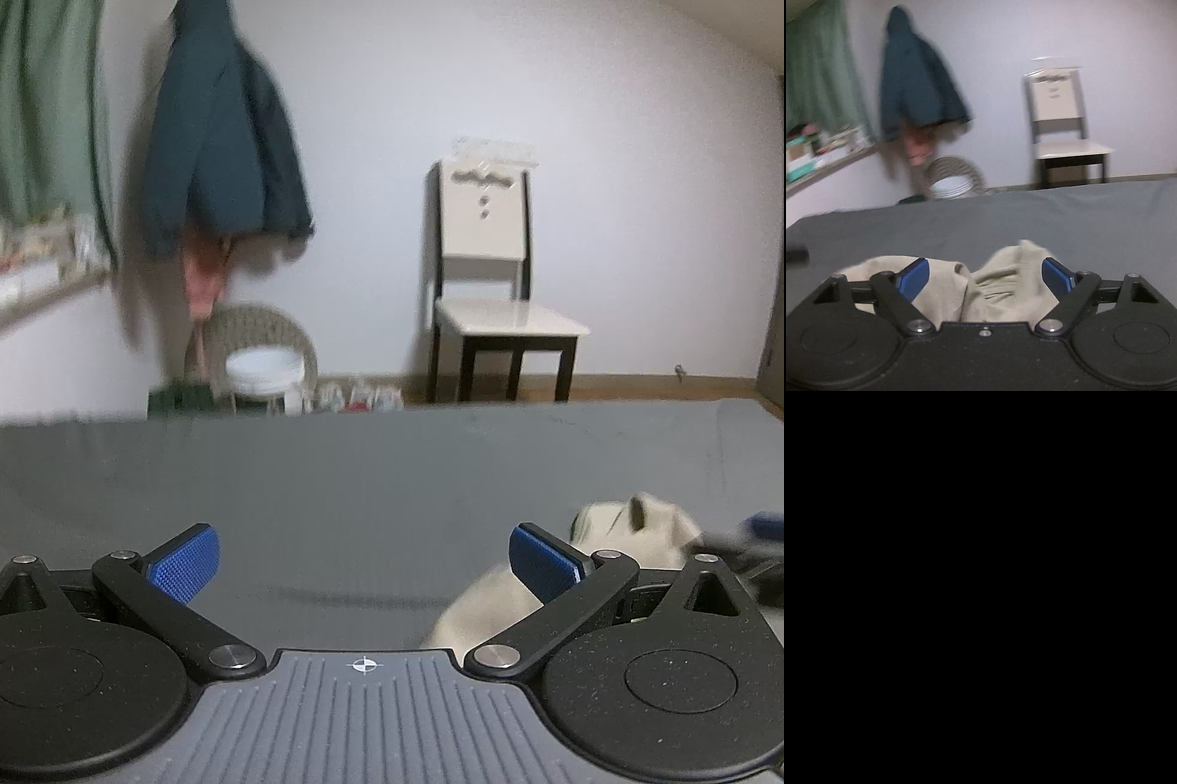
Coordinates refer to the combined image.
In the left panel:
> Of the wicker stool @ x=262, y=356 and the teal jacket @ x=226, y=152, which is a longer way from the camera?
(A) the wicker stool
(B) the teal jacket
(A) the wicker stool
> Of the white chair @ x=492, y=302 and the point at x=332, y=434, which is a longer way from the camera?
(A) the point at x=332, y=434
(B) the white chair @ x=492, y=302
(B) the white chair @ x=492, y=302
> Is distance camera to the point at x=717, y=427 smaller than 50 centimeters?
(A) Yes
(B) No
(B) No
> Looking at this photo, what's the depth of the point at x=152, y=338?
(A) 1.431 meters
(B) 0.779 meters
(A) 1.431 meters
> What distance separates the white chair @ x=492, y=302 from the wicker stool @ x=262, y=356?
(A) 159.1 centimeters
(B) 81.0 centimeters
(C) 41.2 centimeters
(B) 81.0 centimeters
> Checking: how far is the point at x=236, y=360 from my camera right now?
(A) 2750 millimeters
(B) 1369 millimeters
(B) 1369 millimeters
